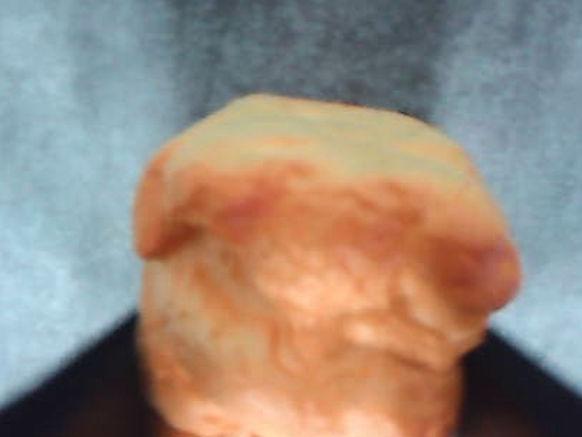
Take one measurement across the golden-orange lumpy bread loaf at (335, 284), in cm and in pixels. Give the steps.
Real span: about 4.8 cm
Opposite edges: (136, 234), (486, 322)
Span in pixels = sqrt((486 - 136)^2 + (322 - 234)^2) = 361 px
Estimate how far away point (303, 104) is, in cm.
10.1
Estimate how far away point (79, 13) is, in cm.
11.7
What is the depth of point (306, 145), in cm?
8.4
